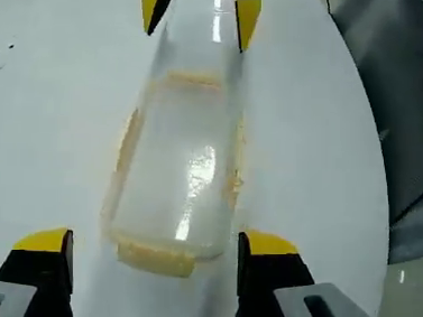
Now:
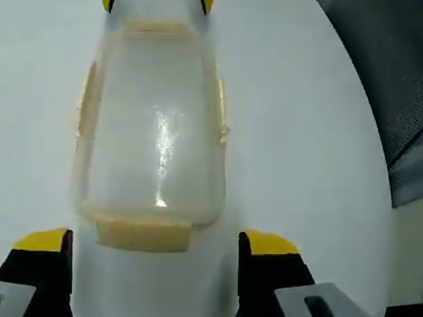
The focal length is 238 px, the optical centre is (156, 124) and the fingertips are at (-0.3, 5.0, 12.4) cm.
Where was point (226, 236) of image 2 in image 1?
[225, 270]
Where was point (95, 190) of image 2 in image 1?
[122, 218]
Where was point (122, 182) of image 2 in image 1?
[146, 213]
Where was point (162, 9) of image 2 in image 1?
[204, 58]
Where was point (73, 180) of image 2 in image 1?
[105, 208]
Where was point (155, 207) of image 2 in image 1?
[169, 238]
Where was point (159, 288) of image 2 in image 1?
[161, 305]
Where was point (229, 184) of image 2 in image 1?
[235, 227]
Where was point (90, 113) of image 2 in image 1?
[127, 154]
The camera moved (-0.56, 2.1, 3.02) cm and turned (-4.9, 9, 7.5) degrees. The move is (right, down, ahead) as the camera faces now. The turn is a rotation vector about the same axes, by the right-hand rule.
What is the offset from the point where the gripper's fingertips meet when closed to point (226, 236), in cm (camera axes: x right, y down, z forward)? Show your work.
Same point in image 1: (225, 270)
Lens distortion: too large to triangulate
Estimated depth ≈ 14.9 cm
Right of the camera ≈ 4.9 cm
Down from the camera ≈ 7.9 cm
Offset = (right, down, depth) - fingertips = (4.9, 7.9, 14.9) - (-0.3, 5.0, 12.4) = (5.2, 2.9, 2.5) cm
Would closing now pinch that exact spot? no
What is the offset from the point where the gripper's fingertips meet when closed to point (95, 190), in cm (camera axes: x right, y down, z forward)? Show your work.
Same point in image 1: (122, 218)
Lens distortion: too large to triangulate
Estimated depth ≈ 16.6 cm
Right of the camera ≈ -4.5 cm
Down from the camera ≈ 4.9 cm
Offset = (right, down, depth) - fingertips = (-4.5, 4.9, 16.6) - (-0.3, 5.0, 12.4) = (-4.2, -0.1, 4.2) cm
Would closing now pinch that exact spot? no
